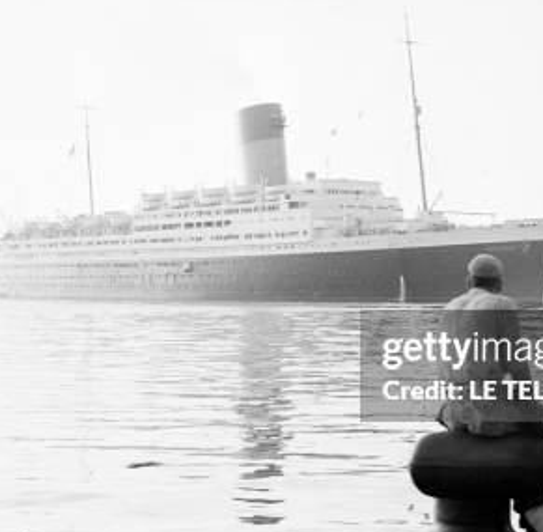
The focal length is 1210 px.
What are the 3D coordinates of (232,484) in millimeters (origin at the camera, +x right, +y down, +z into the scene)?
(-410, 2276, 12866)

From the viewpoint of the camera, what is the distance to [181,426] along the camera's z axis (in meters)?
18.3

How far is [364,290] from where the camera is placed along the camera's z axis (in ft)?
253

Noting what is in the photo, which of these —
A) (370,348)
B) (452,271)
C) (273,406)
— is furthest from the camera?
(452,271)

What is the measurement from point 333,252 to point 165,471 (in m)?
64.5

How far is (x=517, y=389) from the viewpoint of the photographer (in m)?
6.18

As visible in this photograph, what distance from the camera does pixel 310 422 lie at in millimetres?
18634

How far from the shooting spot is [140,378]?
2731cm

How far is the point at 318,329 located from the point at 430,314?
538 inches

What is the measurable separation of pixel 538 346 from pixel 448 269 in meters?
65.8

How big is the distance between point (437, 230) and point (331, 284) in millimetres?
8478

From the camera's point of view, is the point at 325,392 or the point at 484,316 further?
the point at 325,392

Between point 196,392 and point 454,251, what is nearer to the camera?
point 196,392

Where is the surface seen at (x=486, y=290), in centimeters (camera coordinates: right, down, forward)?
(112, 13, 639)

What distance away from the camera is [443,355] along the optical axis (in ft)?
21.1

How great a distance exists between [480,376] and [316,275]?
242 ft

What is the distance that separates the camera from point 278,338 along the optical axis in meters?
41.9

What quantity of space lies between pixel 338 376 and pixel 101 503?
51.5 feet

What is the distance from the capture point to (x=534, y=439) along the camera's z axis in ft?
20.4

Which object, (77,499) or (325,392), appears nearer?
(77,499)

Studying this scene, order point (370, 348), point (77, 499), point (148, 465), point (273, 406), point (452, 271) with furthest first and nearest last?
point (452, 271), point (370, 348), point (273, 406), point (148, 465), point (77, 499)

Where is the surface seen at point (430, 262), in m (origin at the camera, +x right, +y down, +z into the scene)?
(9.55, -0.23, 73.29)

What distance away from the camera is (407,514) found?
11.0 meters
